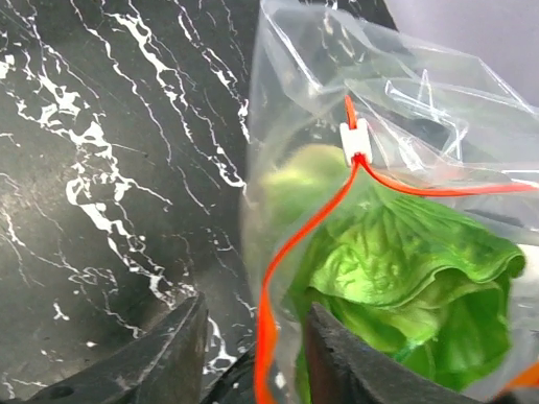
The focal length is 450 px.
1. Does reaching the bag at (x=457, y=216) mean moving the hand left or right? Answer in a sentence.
To grasp the bag, the jaws have to slide right.
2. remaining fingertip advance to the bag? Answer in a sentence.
The bag lies ahead of the gripper tips, along the gripper axis, by 3.6 cm.
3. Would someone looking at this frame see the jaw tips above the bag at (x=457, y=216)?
No.
